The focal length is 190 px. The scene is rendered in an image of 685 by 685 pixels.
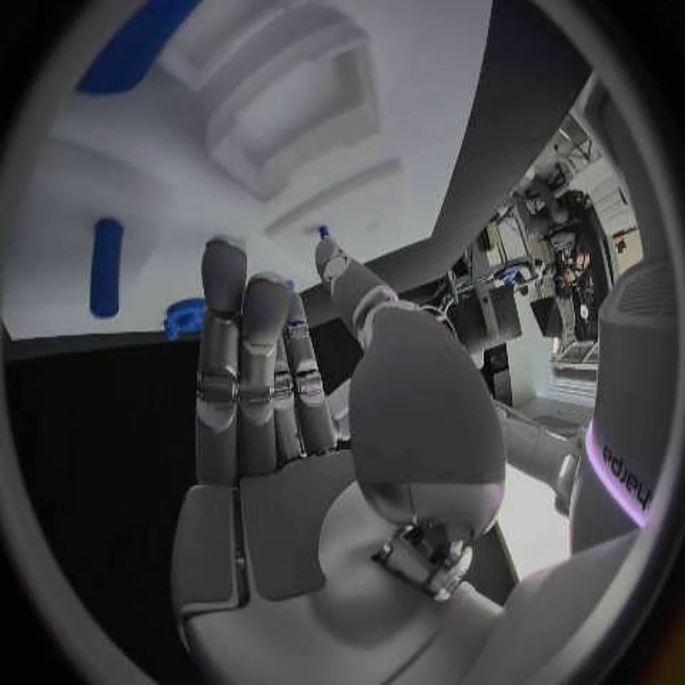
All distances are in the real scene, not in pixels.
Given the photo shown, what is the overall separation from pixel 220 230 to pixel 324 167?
0.080m

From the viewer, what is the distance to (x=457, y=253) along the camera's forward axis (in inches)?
14.16

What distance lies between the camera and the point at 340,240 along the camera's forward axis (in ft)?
0.603

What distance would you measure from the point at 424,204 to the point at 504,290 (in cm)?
137.6

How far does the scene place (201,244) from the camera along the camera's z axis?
116mm

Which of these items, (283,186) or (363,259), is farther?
(363,259)

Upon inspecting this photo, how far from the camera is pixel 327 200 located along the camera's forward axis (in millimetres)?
123

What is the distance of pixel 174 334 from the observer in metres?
0.201

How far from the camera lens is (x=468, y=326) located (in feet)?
3.733

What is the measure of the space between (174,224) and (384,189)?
0.149m

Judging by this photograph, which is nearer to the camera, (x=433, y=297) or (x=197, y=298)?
(x=197, y=298)

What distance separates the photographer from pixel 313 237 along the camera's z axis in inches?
6.46

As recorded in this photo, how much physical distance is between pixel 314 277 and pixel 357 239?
0.299ft

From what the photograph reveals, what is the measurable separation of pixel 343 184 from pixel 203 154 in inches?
3.44

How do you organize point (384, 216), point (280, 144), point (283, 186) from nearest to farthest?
1. point (280, 144)
2. point (283, 186)
3. point (384, 216)

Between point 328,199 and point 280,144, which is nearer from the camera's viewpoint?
point 280,144

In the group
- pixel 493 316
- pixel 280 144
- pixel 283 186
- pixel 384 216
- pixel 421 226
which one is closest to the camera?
pixel 280 144

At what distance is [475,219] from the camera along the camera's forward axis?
21.9cm

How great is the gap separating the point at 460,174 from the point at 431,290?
1268mm

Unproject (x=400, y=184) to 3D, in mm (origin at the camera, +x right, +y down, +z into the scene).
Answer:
(50, -99, 128)

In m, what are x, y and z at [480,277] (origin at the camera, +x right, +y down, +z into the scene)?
(0.914, -0.330, 1.004)

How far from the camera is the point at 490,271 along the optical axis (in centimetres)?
95.5

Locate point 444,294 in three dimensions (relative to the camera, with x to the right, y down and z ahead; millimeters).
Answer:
(750, -264, 1206)
